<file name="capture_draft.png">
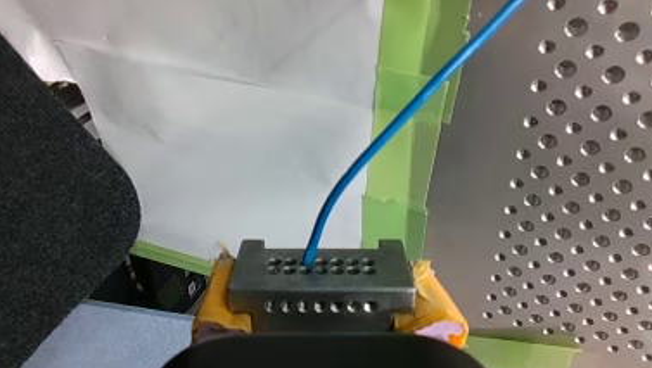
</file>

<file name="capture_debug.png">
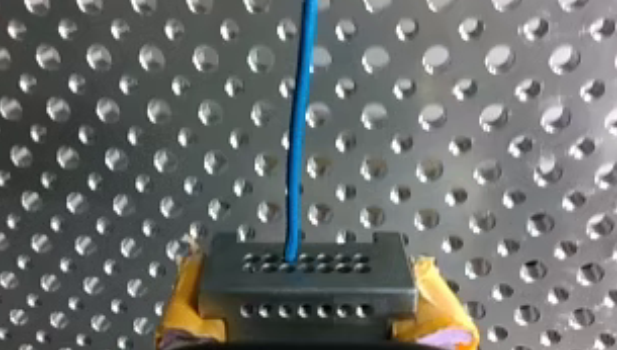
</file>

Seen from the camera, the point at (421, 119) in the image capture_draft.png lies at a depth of 295 millimetres.
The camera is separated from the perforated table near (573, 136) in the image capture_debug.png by 209 millimetres.
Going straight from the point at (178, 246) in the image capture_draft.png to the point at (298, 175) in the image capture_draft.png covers 172 millimetres.
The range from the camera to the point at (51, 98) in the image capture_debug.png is 231 millimetres.
